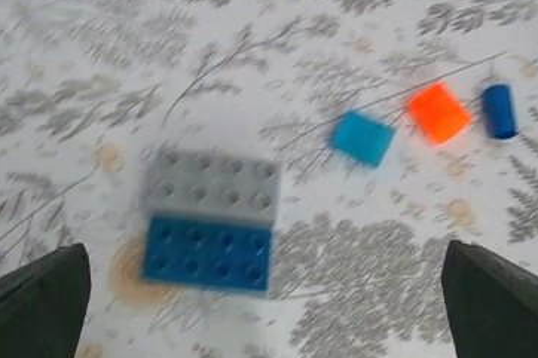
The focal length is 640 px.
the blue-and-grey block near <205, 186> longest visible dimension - 6 cm.
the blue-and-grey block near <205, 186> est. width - 3 cm.
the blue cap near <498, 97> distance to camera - 38 cm.
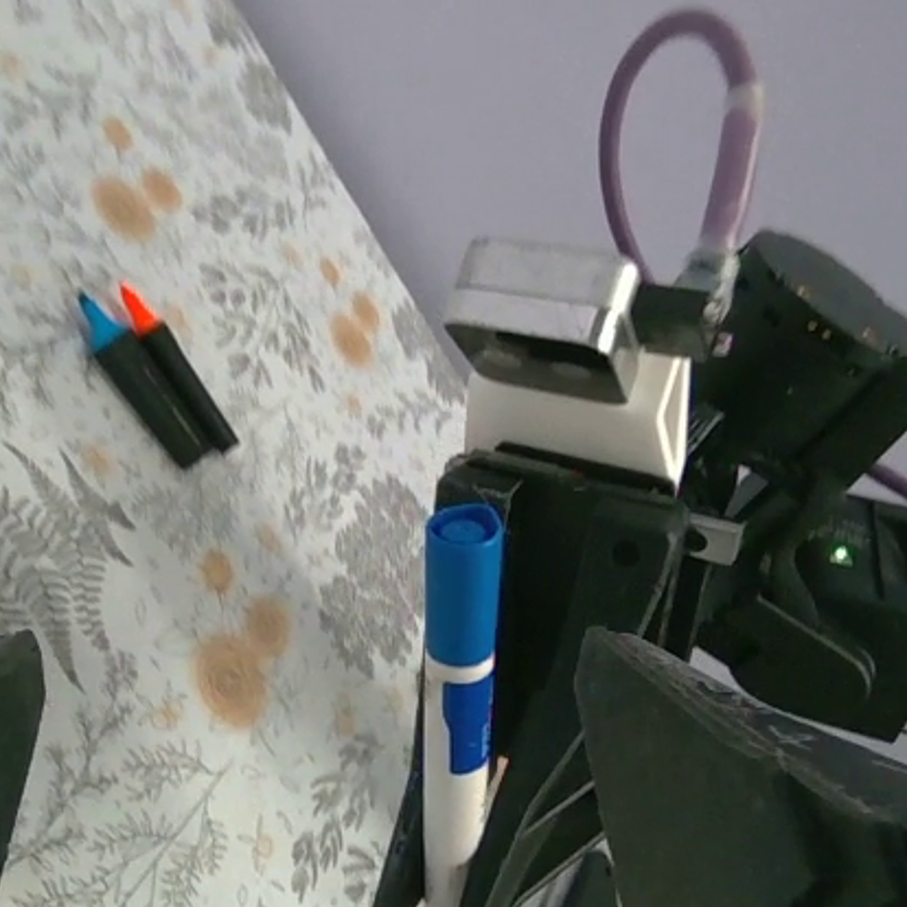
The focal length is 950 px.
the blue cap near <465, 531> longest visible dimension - 3 cm.
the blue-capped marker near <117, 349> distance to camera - 45 cm.
